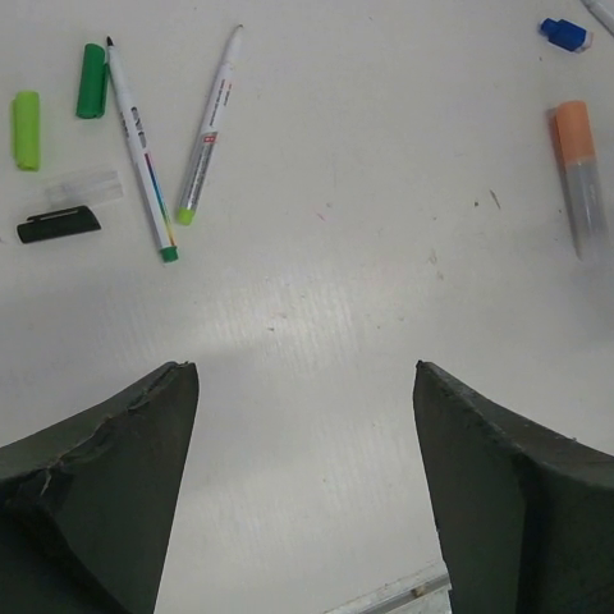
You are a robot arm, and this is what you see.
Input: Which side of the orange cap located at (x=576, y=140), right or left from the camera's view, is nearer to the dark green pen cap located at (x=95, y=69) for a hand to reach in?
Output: left
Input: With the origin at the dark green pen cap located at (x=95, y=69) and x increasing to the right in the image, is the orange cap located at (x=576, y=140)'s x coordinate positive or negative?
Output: positive
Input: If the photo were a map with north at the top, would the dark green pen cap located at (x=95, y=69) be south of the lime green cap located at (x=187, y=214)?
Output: no
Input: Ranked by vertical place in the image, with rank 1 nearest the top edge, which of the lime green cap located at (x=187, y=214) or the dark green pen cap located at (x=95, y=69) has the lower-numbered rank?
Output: the dark green pen cap
